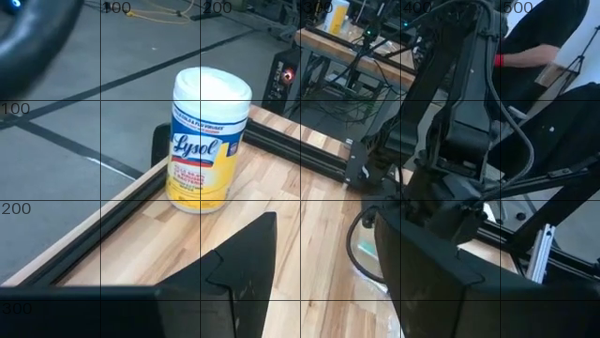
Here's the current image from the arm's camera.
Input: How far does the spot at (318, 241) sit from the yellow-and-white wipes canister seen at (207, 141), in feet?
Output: Just about 0.9 feet.
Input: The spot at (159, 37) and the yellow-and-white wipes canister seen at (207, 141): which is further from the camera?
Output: The spot at (159, 37), I'd say.
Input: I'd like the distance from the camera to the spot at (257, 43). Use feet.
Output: It's about 13.5 feet away.
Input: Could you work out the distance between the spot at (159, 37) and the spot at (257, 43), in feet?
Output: They're about 4.4 feet apart.
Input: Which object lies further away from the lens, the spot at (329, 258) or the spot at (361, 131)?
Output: It's the spot at (361, 131).
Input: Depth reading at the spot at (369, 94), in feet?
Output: 10.2 feet from the camera.
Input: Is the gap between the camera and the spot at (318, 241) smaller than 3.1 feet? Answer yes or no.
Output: Yes.
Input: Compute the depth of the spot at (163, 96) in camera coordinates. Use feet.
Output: Its depth is about 7.8 feet.
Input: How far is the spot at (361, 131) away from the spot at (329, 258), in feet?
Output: Around 7.3 feet, point to point.
